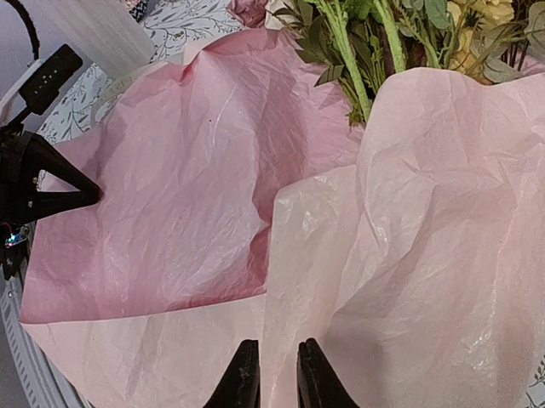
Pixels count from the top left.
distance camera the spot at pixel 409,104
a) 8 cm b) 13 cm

b

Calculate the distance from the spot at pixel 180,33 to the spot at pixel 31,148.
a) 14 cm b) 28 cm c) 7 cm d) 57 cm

b

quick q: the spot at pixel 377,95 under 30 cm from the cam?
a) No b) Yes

b

